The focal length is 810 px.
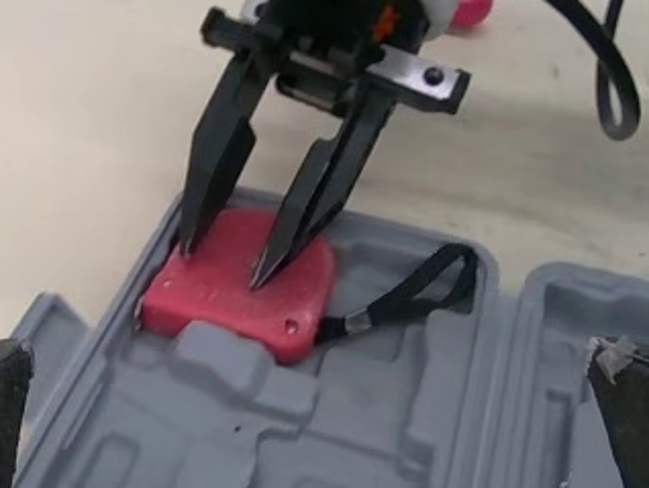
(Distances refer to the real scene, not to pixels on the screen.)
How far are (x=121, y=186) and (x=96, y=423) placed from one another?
119 millimetres

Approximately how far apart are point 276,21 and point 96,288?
116 mm

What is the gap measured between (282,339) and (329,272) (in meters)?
0.031

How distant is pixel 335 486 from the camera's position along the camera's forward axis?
0.772 feet

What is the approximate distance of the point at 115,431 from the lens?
0.790 ft

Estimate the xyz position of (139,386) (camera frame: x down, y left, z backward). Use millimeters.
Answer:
(46, 59, -252)

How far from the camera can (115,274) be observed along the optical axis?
297 mm

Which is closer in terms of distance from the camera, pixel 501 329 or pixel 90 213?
pixel 501 329

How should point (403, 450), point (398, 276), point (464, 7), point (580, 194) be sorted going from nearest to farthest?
point (403, 450) < point (398, 276) < point (580, 194) < point (464, 7)

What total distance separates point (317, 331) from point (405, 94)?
80 millimetres

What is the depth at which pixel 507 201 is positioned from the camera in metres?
0.336

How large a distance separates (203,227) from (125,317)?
0.041m

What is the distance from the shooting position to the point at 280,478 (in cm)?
23.7

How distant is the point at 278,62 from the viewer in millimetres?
265

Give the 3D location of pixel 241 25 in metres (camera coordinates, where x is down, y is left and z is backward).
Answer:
(-0.070, 0.027, -0.262)

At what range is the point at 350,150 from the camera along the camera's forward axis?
268 mm

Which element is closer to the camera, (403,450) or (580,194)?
(403,450)

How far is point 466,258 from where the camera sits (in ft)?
0.927

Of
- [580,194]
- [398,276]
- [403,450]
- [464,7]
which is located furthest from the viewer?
[464,7]

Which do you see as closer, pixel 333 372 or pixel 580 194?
pixel 333 372

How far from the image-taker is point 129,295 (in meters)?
0.270

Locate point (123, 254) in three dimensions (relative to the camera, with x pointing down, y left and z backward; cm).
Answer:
(0.4, 7.7, -30.4)
